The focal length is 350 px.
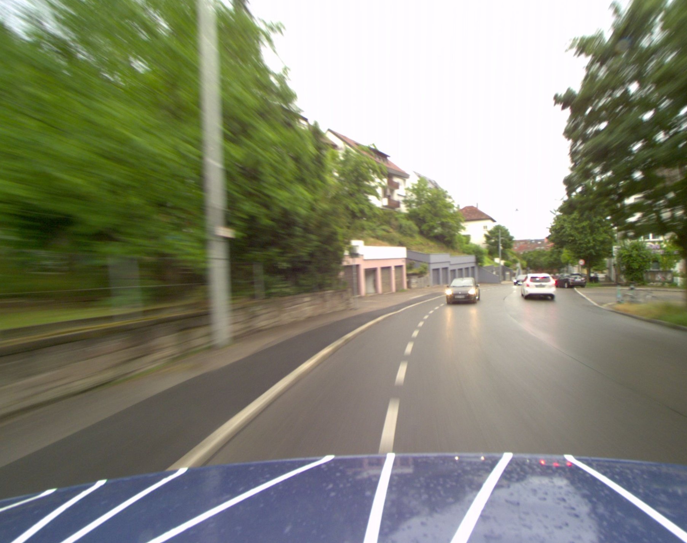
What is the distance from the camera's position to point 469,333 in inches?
368

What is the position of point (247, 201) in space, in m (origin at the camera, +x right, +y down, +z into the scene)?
(-2.75, -2.07, 10.88)

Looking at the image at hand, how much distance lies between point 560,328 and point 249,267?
9.44m

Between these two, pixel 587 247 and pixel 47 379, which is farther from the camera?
pixel 587 247

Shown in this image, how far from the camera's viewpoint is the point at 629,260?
94.7 ft

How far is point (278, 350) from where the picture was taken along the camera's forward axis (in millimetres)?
7729

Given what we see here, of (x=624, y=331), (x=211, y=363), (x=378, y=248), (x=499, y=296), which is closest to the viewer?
(x=211, y=363)

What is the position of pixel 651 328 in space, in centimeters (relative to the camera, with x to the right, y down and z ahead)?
(1029, 187, 1018)

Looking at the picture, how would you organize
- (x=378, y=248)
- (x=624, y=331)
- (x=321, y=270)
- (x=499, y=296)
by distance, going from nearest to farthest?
(x=624, y=331)
(x=321, y=270)
(x=499, y=296)
(x=378, y=248)

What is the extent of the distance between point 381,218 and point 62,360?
39868mm

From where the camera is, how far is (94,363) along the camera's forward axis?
515 centimetres

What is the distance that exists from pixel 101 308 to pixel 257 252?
3.90 meters

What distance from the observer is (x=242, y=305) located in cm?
947

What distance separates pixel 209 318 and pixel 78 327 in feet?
6.71

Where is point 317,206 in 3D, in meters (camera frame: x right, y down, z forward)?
(-0.92, -2.55, 14.08)

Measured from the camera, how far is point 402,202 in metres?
50.3

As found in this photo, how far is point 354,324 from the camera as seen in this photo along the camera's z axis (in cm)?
1152

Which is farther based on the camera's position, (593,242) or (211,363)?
(593,242)

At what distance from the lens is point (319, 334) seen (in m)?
9.69

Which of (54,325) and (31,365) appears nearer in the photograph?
(31,365)

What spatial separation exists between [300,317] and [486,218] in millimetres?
74275

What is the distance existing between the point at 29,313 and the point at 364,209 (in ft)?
67.8

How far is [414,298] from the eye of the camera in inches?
967
